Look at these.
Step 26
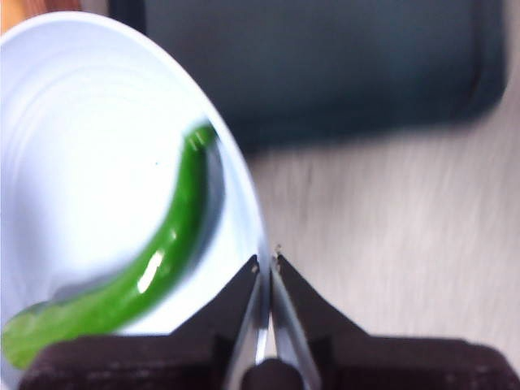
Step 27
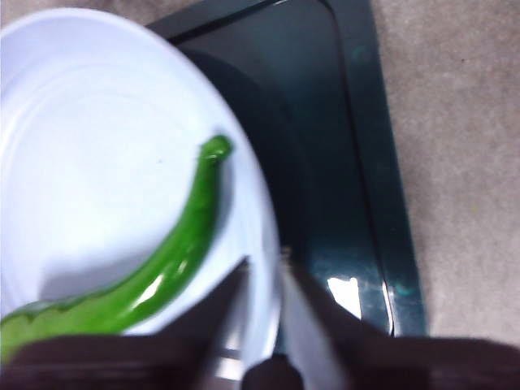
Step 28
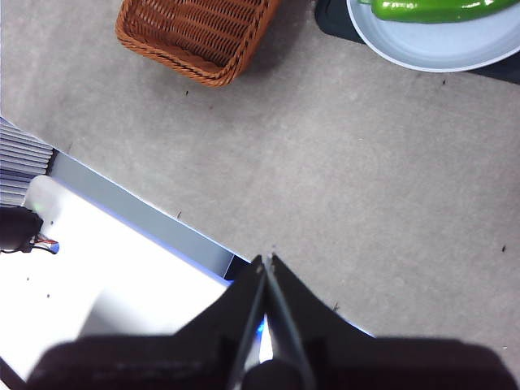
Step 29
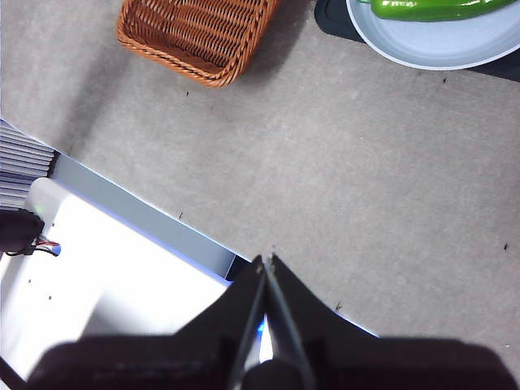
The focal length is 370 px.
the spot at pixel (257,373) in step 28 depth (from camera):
7.2cm
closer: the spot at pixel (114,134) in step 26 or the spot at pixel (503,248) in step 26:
the spot at pixel (114,134) in step 26
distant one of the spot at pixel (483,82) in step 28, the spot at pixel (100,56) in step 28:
the spot at pixel (100,56) in step 28
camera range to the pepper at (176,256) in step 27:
14.2cm
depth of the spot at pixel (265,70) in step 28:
43.4cm
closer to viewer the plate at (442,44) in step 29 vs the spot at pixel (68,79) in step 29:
the plate at (442,44) in step 29
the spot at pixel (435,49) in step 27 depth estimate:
13.0cm
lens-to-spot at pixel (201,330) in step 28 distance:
8.0cm
